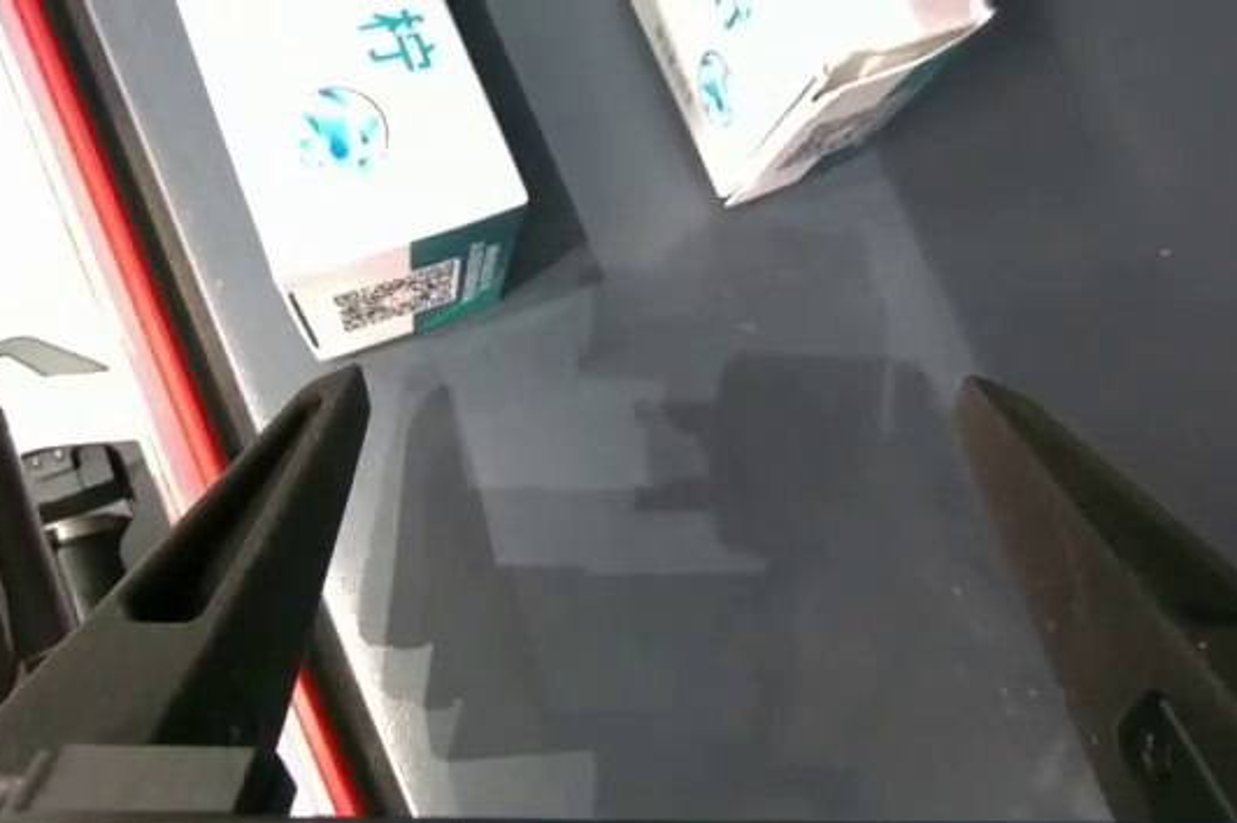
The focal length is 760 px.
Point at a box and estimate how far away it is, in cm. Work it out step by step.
Pixel: (387, 196)
Edge pixels: (243, 186), (486, 100)
Size in pixels = √((486 − 243)² + (186 − 100)²) = 258 px
Real size ≈ 3.8 cm
Depth = focal length × real size ÷ size in pixels = 760 × 3.8 ÷ 258 = 11.2 cm
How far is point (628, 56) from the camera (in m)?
0.18
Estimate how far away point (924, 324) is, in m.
0.19
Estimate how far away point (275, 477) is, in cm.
9.6
